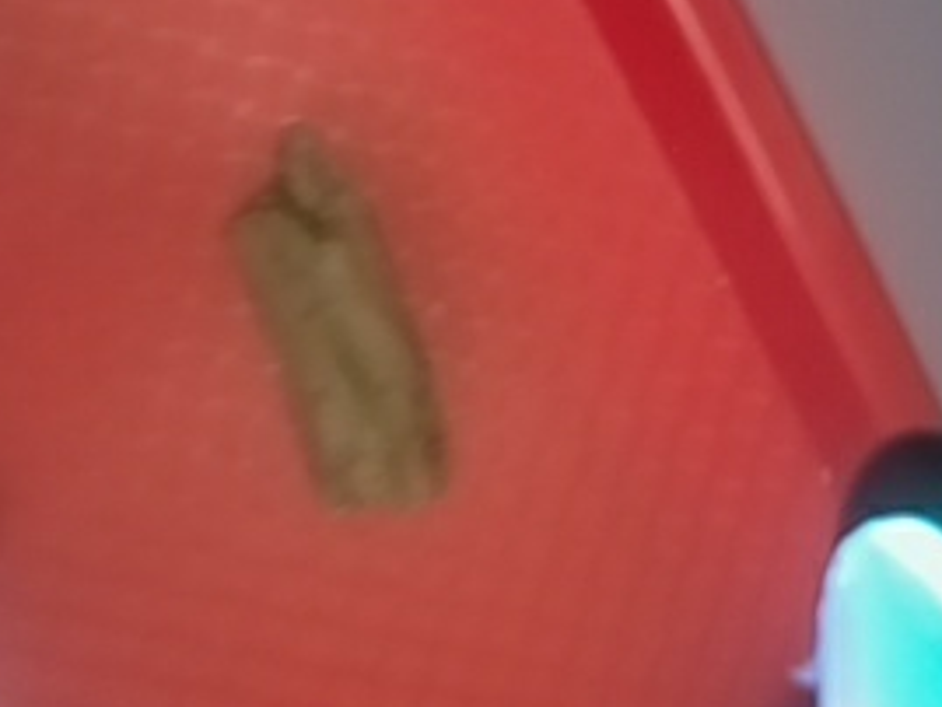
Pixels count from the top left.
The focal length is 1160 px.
I'd like to know the width of the wood chip. I need it in millimetres. A rough figure will do. Reply in plain English.
Answer:
Around 22 mm across.
I'd like the real length of the wood chip, please. I need it in millimetres. A rough figure will do. Reply in plain English.
Answer:
I'd say 61 mm.
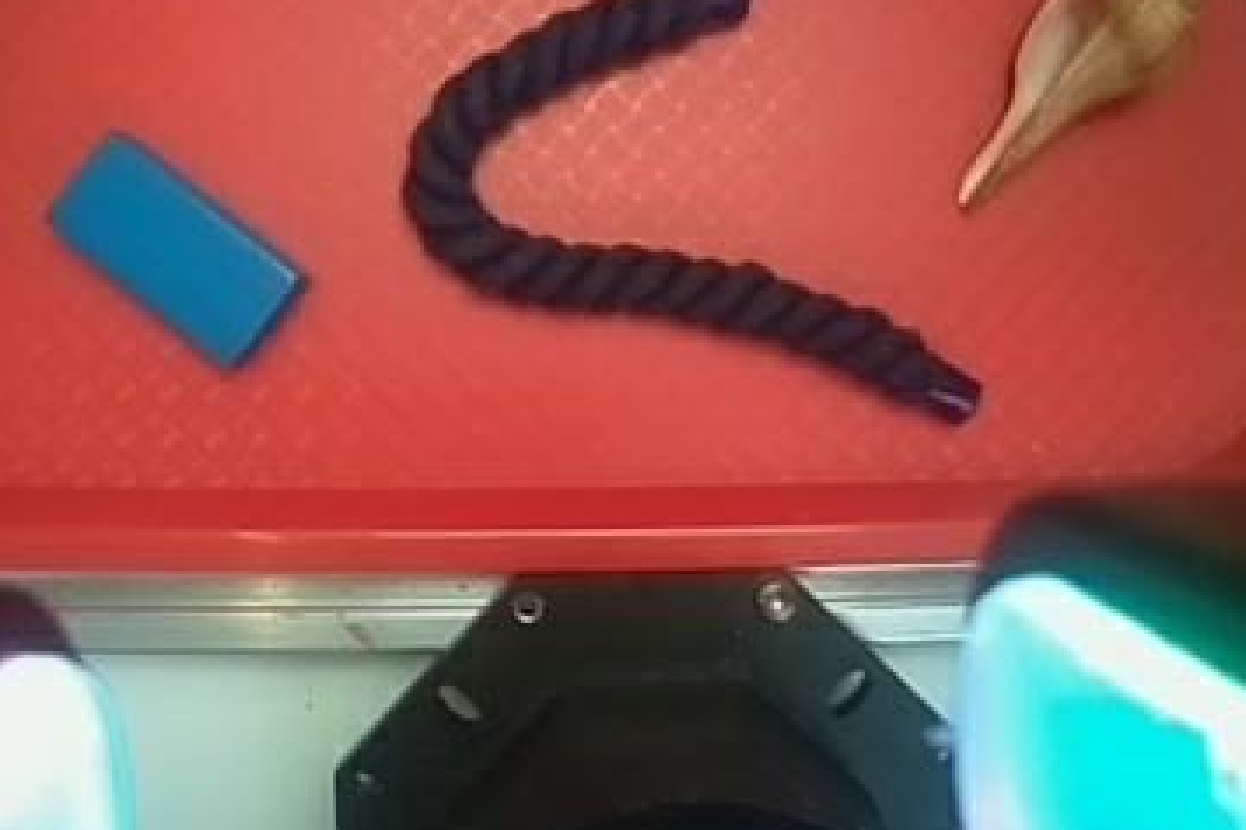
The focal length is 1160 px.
I'd like to know the width of the blue block. I need it in millimetres. A rough figure will do. Reply in plain English.
Answer:
Around 30 mm across.
I'd like the real length of the blue block, please. I need it in millimetres. A rough figure will do. Reply in plain English.
Answer:
I'd say 60 mm.
